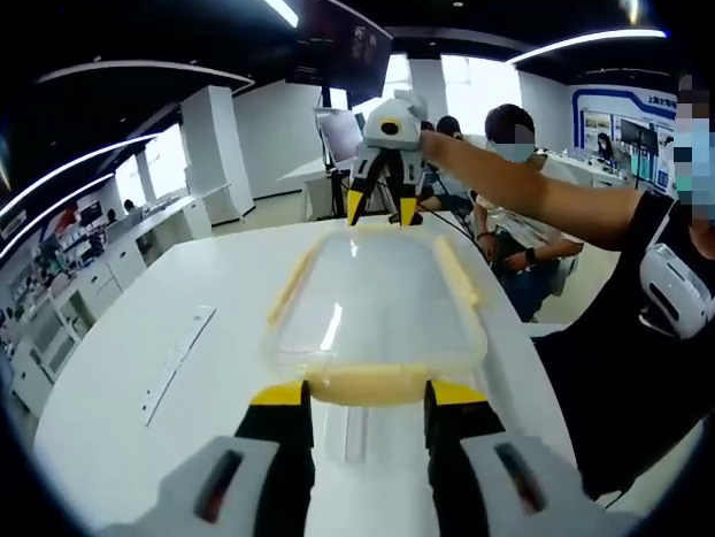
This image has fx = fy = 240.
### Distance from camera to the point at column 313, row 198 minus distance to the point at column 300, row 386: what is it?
2.78 metres

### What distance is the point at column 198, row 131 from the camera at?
3.00 metres

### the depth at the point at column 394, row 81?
3.51 metres

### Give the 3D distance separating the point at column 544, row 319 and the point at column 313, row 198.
2.70 metres

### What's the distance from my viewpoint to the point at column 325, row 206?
2.92 metres

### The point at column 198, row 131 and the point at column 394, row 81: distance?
3.65 metres

